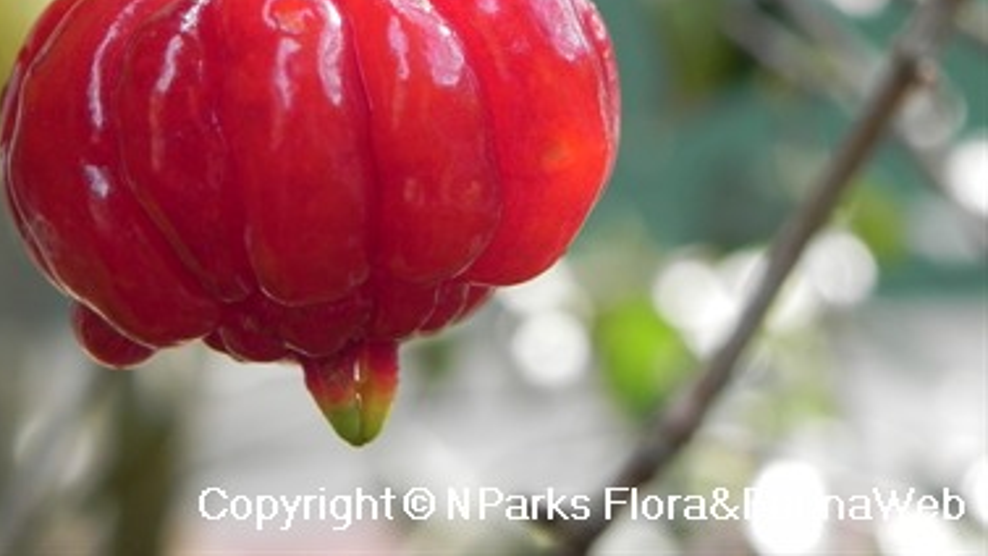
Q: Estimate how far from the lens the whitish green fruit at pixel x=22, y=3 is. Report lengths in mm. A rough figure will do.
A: 166mm.
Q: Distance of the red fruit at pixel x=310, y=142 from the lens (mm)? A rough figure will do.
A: 144mm.
